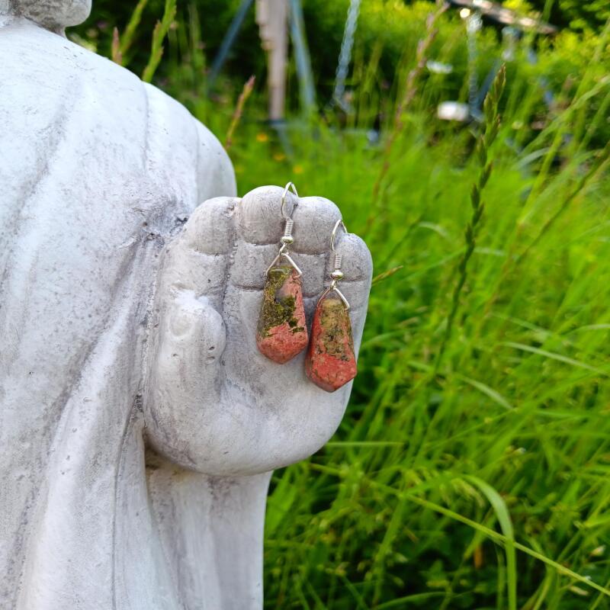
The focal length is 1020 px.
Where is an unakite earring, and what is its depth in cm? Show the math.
Position in the image: (282, 300)
Edges: (280, 364), (288, 182)
Size in the image = √((288 - 280)² + (364 - 182)²) = 182 px
Actual size ≈ 4.4 cm
Depth = focal length × actual size / size in the image = 1020 × 4.4 / 182 = 24.7 cm
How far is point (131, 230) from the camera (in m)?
0.25
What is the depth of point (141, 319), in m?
0.25
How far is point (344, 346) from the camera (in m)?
0.25
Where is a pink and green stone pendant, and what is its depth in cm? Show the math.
Position in the image: (332, 334)
Edges: (329, 390), (338, 219)
Size in the image = √((338 - 329)² + (390 - 219)²) = 171 px
Actual size ≈ 4.2 cm
Depth = focal length × actual size / size in the image = 1020 × 4.2 / 171 = 25.1 cm
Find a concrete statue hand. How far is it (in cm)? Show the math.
Position in the image: (219, 338)
Edges: (215, 473), (272, 187)
Size in the image = √((272 - 215)² + (473 - 187)²) = 292 px
Actual size ≈ 7.1 cm
Depth = focal length × actual size / size in the image = 1020 × 7.1 / 292 = 24.8 cm
